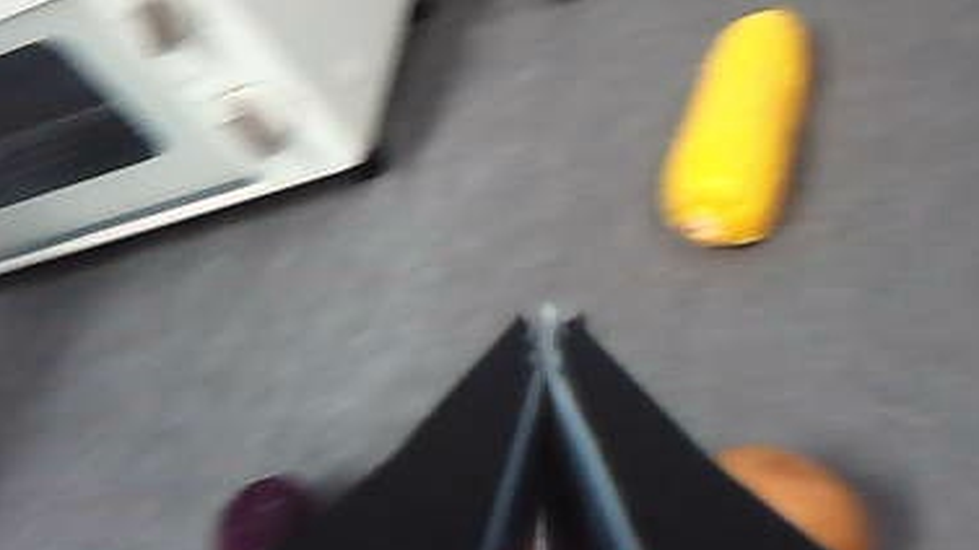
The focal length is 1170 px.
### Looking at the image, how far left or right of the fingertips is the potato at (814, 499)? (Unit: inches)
right 3.0 in

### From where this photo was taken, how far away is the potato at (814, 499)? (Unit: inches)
approx. 13.6 in

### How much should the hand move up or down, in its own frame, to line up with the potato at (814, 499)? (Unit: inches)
down 6.2 in

